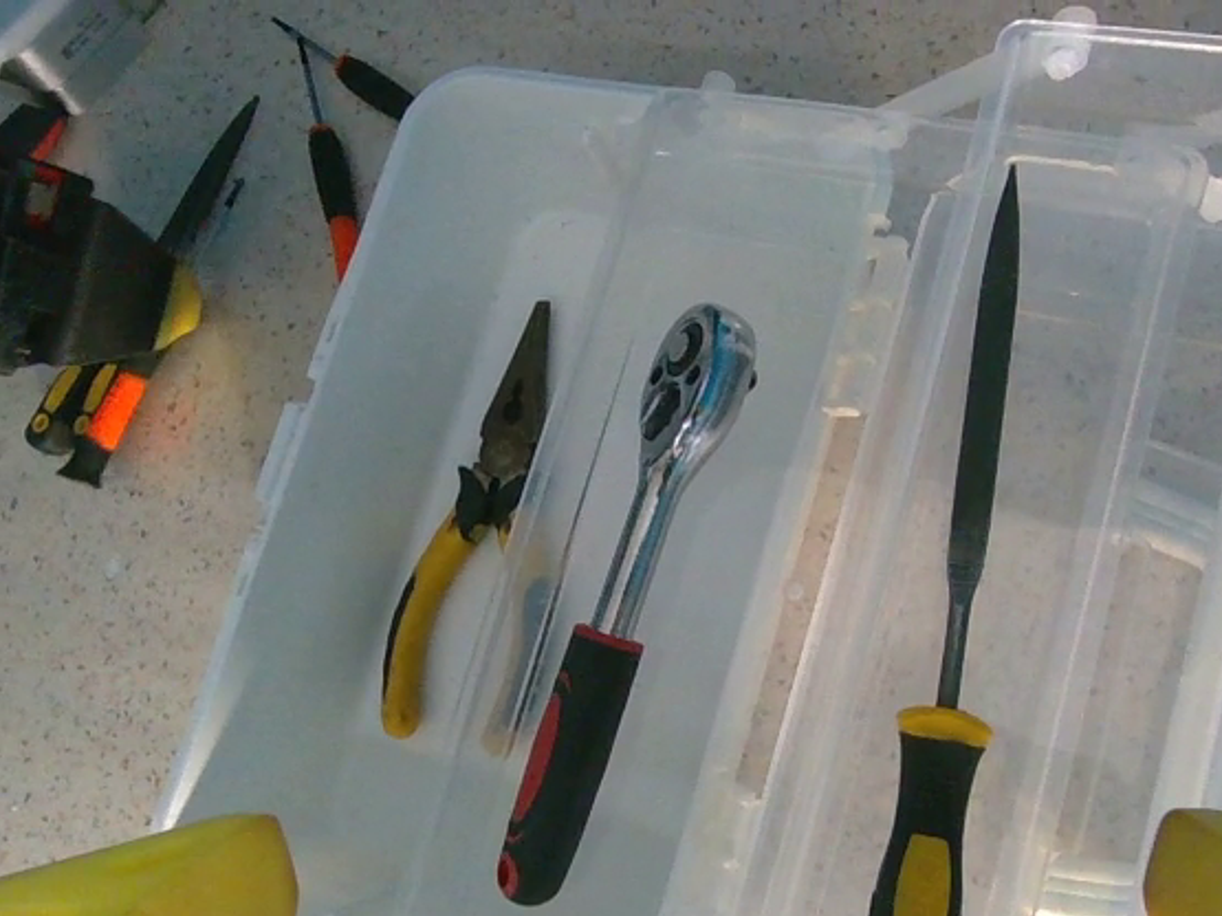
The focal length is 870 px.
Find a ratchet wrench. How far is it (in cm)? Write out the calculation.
Location: (696, 386)
Opposite edges: (504, 895), (726, 311)
Apparent size = √((726 − 504)² + (895 − 311)²) = 625 px
True size ≈ 14.8 cm
Distance = focal length × true size / apparent size = 870 × 14.8 / 625 = 20.6 cm
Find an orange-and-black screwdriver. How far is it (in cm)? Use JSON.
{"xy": [326, 148], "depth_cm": 35.4}
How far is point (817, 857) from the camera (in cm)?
27.1
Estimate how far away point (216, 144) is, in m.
0.378
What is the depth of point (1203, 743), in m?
0.145
